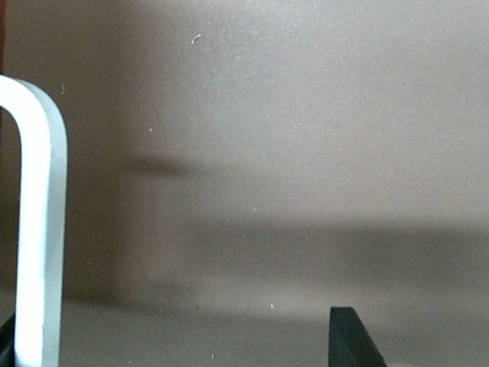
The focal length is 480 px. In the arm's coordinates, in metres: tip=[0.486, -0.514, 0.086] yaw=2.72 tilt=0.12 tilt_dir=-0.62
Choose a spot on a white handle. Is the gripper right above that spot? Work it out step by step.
White handle: pixel (39, 246)
Spot straight below the gripper: (224, 241)
Gap right in the image: about -0.027 m
Gap up in the image: about 0.041 m
Image right, in the arm's axes = (cos(yaw), sin(yaw)) = (cos(2.72), sin(2.72)) = (-0.912, 0.409)
Image up, in the arm's axes = (-sin(yaw), cos(yaw)) = (-0.409, -0.912)
Move = gap right * image right + gap up * image up = -0.027 * (-0.912, 0.409) + 0.041 * (-0.409, -0.912) = (0.008, -0.048) m
Goal = tip + move = (0.486, -0.514) + (0.008, -0.048) = (0.494, -0.562) m
Length of the move = sqrt(0.008^2 + (-0.048)^2) = 0.049 m
Lined up (within 0.02 m)? 0.049 >= 0.02, so no
